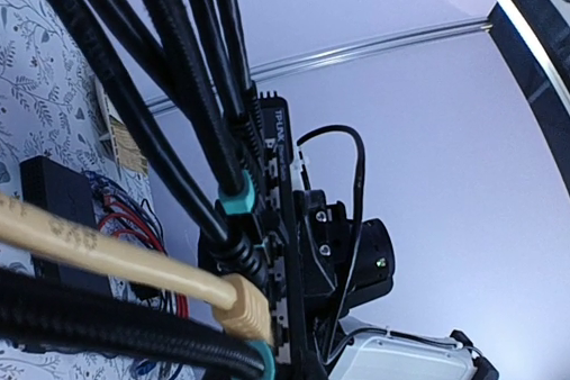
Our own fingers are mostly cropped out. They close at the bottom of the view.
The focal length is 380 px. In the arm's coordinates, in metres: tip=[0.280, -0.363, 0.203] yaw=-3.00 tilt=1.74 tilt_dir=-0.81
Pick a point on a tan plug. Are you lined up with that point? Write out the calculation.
Tan plug: at (249, 306)
Where the gripper would land, going straight down: left of the picture
Offset right in the picture ≈ -0.020 m, ignoring height (the point only appears right of the landing spot because of the viewpoint)
Offset up in the picture ≈ -0.019 m
Picture right, in the arm's axes = (cos(yaw), sin(yaw)) = (cos(-3.00), sin(-3.00)) = (-0.990, -0.141)
Picture up, in the arm's axes = (-sin(yaw), cos(yaw)) = (0.141, -0.990)
Move = offset right × picture right + offset up × picture up = -0.020 × (-0.990, -0.141) + (-0.019) × (0.141, -0.990) = (0.017, 0.022) m
New position = tip + move = (0.280, -0.363) + (0.017, 0.022) = (0.297, -0.341) m
Length of the move = √(0.017² + 0.022²) = 0.028 m
Lined up (within 0.02 m)? 0.028 ≥ 0.02, so no
